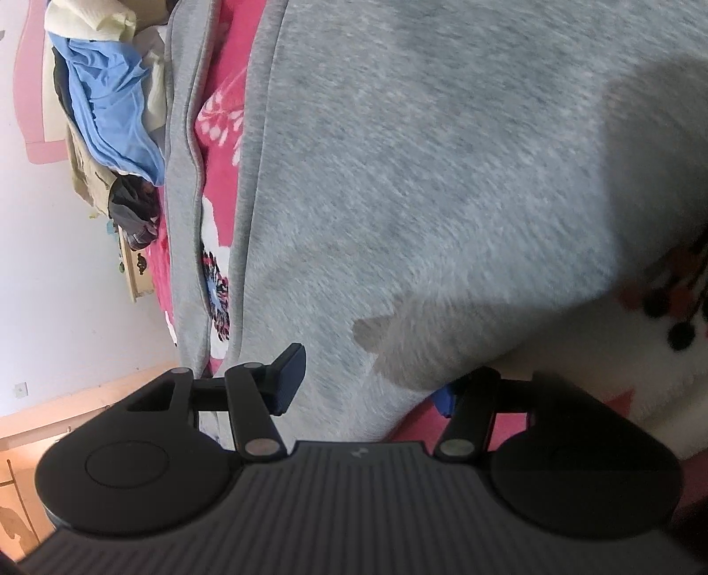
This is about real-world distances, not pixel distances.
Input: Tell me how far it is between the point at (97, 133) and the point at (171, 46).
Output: 16.6 centimetres
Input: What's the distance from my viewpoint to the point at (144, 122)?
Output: 31.9 centimetres
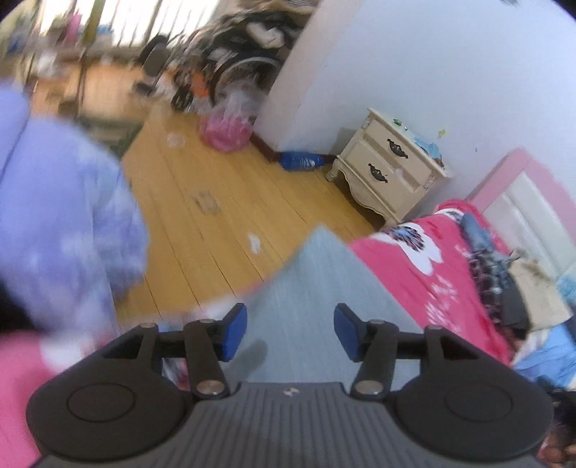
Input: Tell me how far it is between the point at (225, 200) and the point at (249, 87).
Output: 68.5 centimetres
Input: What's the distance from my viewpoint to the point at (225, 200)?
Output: 109.8 centimetres
